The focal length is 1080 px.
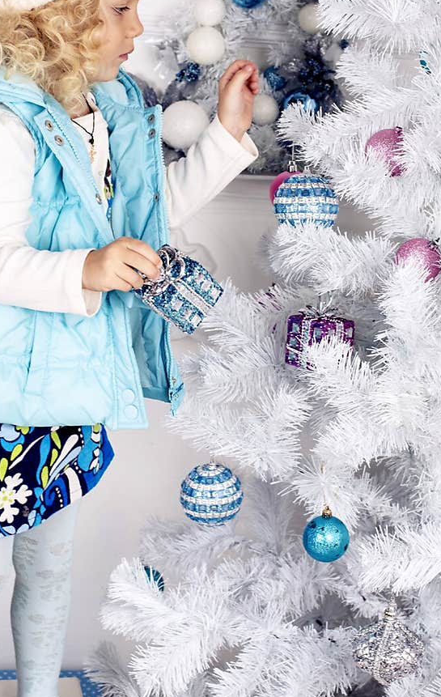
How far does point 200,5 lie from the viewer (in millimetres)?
1675

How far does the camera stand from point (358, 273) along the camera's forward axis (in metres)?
1.43

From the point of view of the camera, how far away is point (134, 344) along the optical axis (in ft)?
4.89

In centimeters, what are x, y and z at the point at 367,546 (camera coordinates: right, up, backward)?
(19, -25, -138)

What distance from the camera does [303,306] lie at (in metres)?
1.54

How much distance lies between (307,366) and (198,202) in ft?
0.89

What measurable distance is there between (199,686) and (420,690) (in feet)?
1.27

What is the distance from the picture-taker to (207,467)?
154 cm

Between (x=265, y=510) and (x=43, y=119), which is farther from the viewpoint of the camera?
(x=265, y=510)

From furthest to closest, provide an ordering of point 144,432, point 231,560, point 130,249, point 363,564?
point 144,432 → point 231,560 → point 363,564 → point 130,249

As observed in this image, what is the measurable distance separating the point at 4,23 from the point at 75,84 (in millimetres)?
108

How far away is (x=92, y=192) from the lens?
129cm

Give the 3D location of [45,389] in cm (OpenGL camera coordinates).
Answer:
(-21, -5, -129)

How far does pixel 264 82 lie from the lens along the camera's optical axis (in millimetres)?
1747

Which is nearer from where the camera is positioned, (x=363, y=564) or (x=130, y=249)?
(x=130, y=249)

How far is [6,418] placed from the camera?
4.25ft

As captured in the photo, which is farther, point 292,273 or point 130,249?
point 292,273

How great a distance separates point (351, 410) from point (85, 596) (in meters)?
0.86

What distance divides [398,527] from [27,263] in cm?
60

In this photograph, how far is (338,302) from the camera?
154cm

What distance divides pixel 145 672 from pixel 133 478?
0.55m

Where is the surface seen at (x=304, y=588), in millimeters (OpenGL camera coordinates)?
(123, -348, -1597)

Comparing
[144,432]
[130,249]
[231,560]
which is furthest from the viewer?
[144,432]
